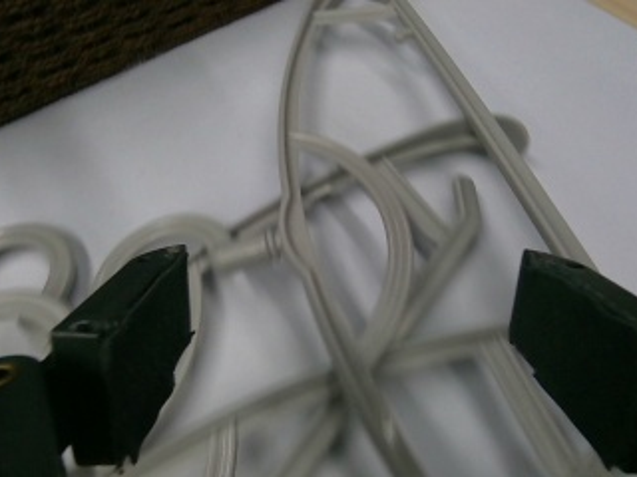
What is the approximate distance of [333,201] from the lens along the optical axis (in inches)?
8.77

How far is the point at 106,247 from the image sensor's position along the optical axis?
0.215 meters

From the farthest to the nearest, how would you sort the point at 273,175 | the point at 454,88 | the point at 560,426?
the point at 454,88 → the point at 273,175 → the point at 560,426

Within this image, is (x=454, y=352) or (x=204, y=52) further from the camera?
(x=204, y=52)

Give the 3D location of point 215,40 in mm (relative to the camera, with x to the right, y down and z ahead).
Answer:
(-69, -133, 288)

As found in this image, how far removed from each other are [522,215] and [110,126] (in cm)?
23.5

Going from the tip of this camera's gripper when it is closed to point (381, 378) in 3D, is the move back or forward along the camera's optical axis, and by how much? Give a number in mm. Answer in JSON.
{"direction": "forward", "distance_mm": 67}

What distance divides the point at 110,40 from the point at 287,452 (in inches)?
9.73

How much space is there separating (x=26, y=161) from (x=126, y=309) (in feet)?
0.748

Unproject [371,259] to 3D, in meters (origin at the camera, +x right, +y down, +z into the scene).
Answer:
(0.025, 0.010, 0.206)

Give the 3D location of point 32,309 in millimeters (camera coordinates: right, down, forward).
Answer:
(-125, 31, 185)

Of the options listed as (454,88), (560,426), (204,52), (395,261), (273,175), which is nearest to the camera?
(560,426)

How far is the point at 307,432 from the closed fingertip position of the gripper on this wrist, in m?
0.093

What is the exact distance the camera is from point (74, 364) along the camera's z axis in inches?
2.50

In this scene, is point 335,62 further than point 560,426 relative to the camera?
Yes

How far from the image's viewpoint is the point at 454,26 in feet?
0.940

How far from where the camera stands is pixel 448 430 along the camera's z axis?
17.0cm

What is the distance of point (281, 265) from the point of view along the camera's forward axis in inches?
8.17

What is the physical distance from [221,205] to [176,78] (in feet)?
0.345

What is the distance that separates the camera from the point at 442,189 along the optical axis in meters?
0.223

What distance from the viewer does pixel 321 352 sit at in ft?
0.613

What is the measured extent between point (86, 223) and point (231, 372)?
11.3 centimetres

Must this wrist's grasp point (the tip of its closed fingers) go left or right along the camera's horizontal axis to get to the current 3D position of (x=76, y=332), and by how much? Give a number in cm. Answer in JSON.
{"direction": "left", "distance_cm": 4.2}

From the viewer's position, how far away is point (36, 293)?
204 mm

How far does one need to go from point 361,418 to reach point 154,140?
187 mm

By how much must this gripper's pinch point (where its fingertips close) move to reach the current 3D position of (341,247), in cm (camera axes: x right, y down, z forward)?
(0.5, -0.2, 9.7)

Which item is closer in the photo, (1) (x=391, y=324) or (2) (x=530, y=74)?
(1) (x=391, y=324)
